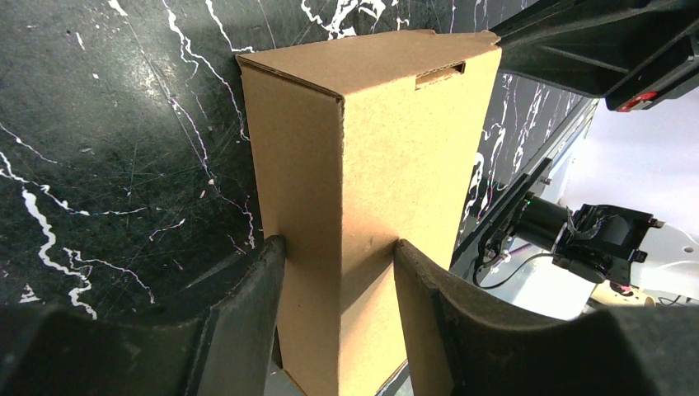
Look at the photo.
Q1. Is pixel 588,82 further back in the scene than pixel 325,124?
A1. Yes

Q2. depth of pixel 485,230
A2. Approx. 43.5 cm

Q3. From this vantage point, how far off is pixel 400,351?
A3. Approx. 20.0 cm

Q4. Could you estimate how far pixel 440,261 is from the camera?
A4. Approx. 19.1 cm

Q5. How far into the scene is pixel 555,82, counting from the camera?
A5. Approx. 20.3 cm

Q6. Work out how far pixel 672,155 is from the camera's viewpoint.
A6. Approx. 58.5 cm

